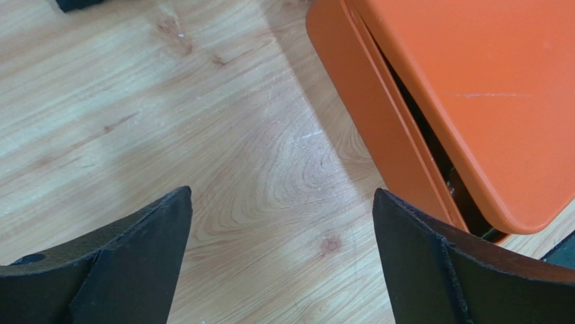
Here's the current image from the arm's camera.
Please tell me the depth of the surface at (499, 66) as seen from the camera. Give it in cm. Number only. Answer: 17.9
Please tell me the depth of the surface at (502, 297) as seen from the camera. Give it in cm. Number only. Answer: 6.2
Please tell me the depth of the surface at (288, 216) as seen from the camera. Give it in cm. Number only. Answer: 22.7
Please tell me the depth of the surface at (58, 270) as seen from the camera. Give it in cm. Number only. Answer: 6.2
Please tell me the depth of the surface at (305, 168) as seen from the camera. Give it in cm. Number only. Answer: 22.9
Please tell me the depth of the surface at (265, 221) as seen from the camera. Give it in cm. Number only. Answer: 22.3
